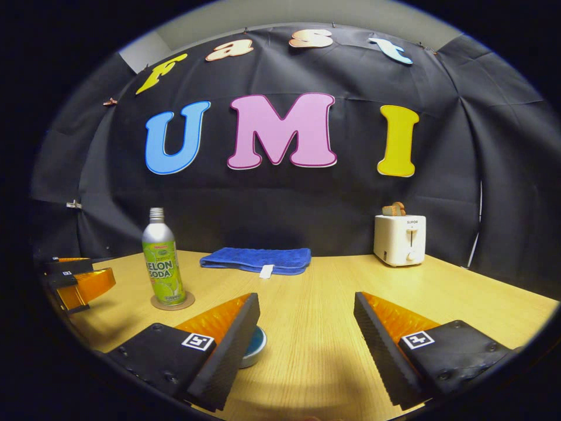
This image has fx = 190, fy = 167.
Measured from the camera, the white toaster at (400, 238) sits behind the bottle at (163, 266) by 19 cm.
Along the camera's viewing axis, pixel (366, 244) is 66 cm out.
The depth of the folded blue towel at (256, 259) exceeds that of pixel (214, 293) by 23 cm.
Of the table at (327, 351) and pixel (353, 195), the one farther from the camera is pixel (353, 195).
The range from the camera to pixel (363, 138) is 57 cm.
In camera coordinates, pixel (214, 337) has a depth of 8 cm.
